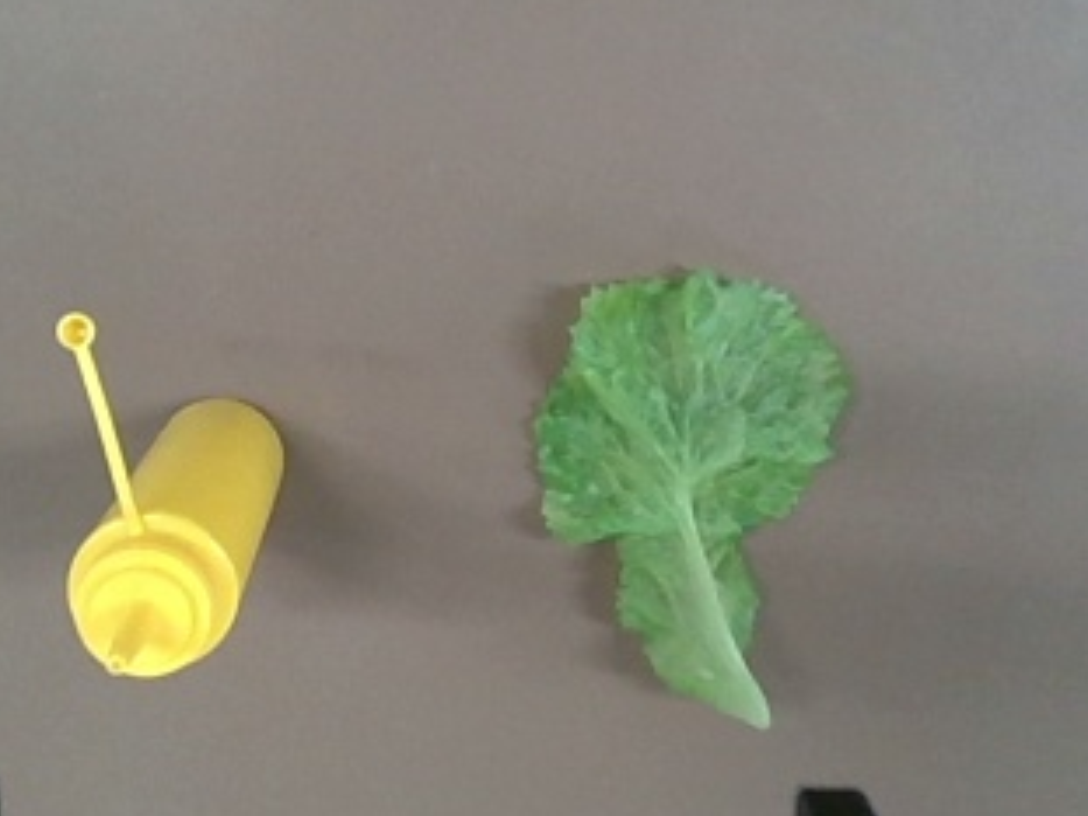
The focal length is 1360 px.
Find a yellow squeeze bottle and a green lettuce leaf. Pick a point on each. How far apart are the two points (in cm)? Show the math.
Yellow squeeze bottle: at (159, 572), depth ~ 36.6 cm
Green lettuce leaf: at (694, 404), depth ~ 50.3 cm
Difference in the image plane ~ 16.9 cm
Depth difference = 50.3 - 36.6 = 13.7 cm
Distance = sqrt(difference in the image plane**2 + depth difference**2) = sqrt(16.9**2 + 13.7**2) = 21.8 cm
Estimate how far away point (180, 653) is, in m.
0.368
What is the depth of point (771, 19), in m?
0.497
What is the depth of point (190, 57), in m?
0.489
